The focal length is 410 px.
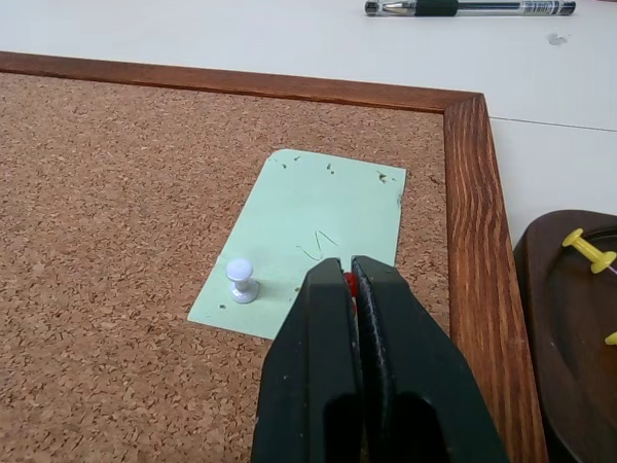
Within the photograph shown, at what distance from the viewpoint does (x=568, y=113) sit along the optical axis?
0.643 ft

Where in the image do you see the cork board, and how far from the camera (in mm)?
(105, 213), 132 mm

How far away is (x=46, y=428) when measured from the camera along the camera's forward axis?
0.283 feet

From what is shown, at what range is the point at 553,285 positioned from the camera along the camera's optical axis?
0.11 metres

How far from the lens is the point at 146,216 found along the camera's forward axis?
0.431 feet

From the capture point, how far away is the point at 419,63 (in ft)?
0.76

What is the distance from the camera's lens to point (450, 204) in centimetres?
13.3

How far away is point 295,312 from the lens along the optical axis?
79mm

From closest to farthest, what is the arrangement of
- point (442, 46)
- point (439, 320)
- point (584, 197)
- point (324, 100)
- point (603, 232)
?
point (439, 320)
point (603, 232)
point (584, 197)
point (324, 100)
point (442, 46)

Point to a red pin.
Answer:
[349, 282]

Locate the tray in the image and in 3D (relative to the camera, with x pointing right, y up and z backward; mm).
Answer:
[568, 328], at (68, -25, -105)

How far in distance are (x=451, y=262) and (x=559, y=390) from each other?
0.133 ft

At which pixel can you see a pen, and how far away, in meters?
(465, 7), 0.286 meters

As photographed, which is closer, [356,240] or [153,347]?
[153,347]

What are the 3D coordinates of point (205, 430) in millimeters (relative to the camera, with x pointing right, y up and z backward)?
(-22, -43, -87)

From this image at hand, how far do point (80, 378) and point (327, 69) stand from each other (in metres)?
0.19

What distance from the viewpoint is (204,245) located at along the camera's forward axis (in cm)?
12.3

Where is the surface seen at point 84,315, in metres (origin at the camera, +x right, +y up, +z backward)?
(-0.059, -0.022, -0.106)

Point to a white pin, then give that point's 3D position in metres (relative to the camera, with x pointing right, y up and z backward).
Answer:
[241, 280], at (-0.016, -0.012, -0.099)

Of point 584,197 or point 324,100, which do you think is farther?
point 324,100

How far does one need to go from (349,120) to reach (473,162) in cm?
5.4

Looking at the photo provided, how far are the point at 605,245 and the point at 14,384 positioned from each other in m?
0.17
